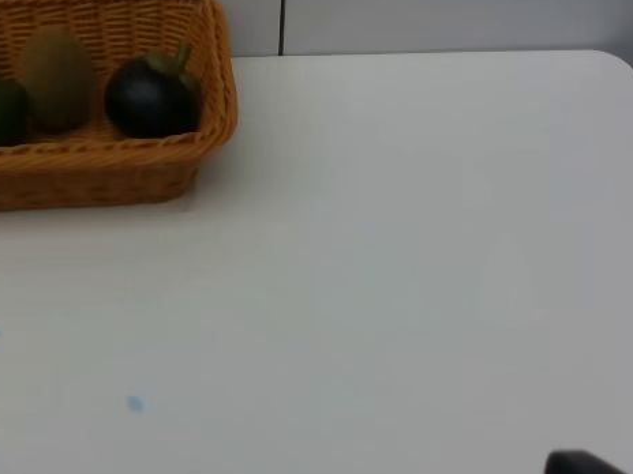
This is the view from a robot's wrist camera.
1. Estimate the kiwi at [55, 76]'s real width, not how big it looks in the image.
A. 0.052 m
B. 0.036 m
A.
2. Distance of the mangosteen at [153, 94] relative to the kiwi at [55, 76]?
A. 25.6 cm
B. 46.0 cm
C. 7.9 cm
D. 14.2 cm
C.
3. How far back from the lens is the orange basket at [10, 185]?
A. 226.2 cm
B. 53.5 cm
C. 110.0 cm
B.
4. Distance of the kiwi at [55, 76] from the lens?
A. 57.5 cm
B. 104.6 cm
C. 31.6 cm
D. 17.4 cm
A.
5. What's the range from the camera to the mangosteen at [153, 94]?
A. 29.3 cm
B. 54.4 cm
B.
